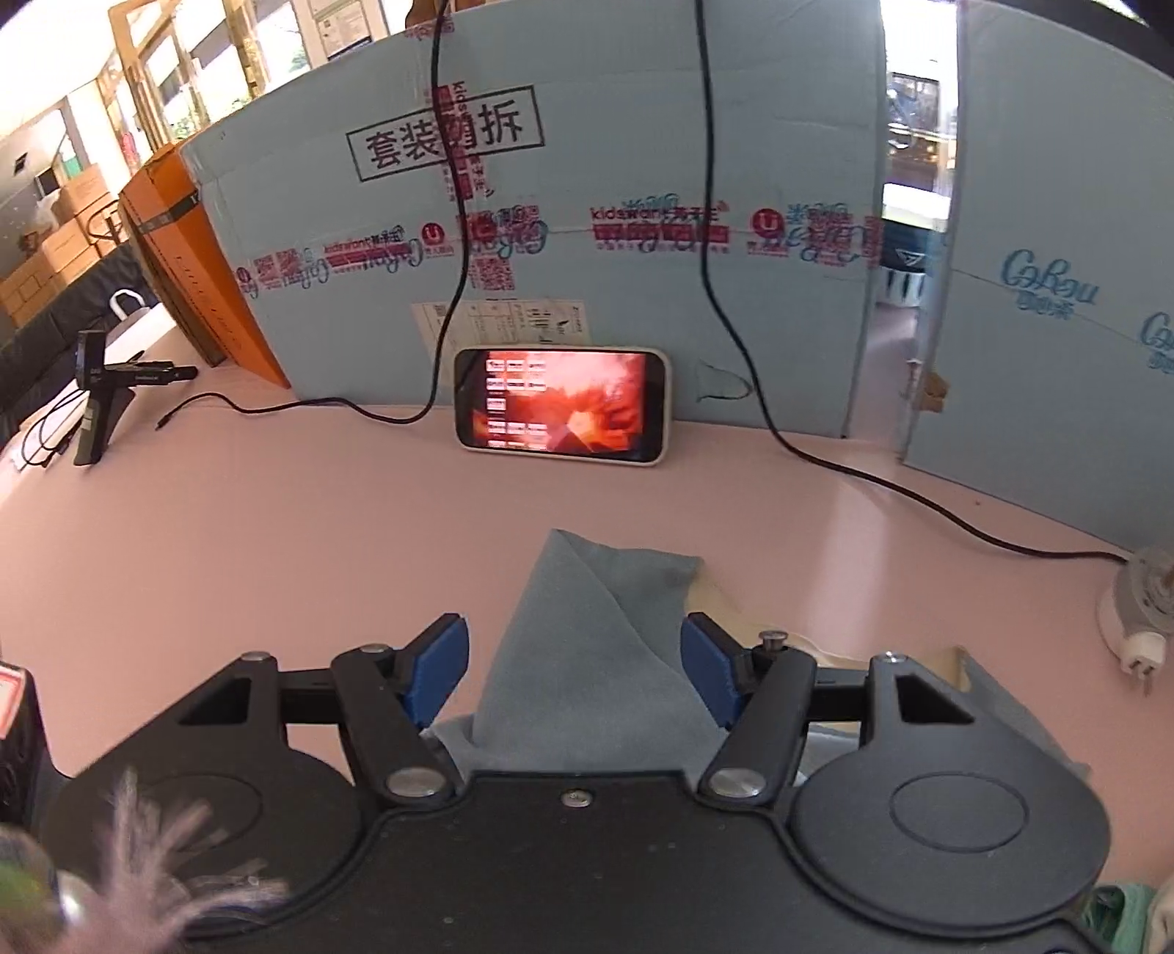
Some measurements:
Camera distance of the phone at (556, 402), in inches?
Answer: 13.7 in, roughly.
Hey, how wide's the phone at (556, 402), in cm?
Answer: Around 7.1 cm across.
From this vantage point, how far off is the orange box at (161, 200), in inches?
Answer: It's roughly 12.6 in from the lens.
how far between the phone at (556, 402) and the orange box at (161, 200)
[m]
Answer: About 0.408 m.
